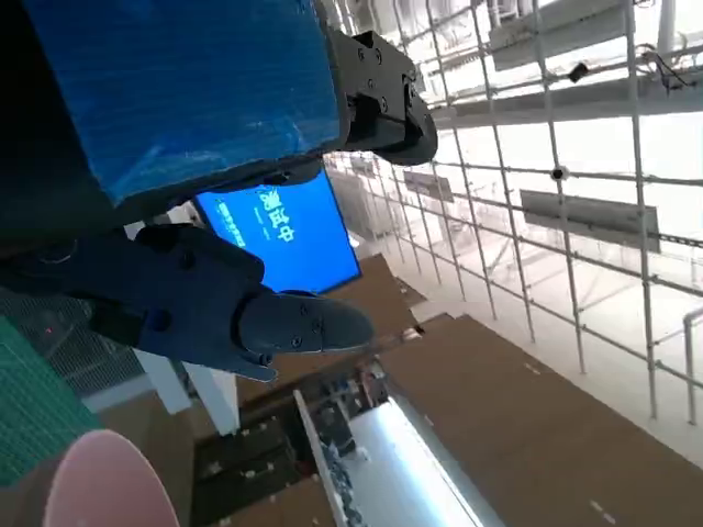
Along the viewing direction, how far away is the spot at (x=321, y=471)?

Roughly 256 centimeters

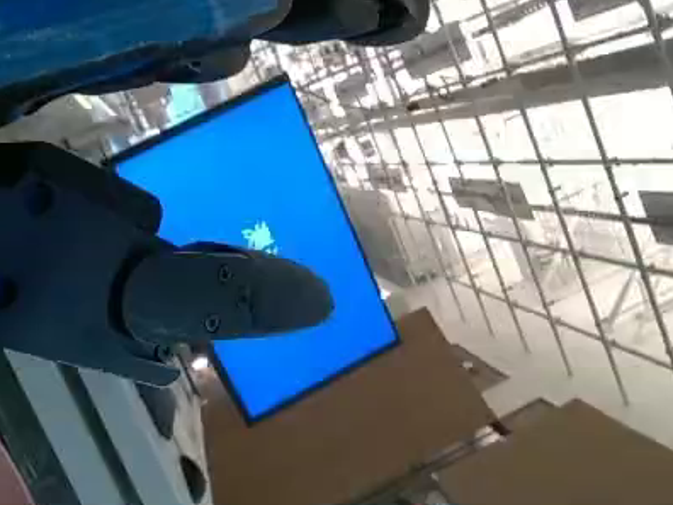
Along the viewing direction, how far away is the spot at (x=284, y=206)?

Roughly 119 centimeters

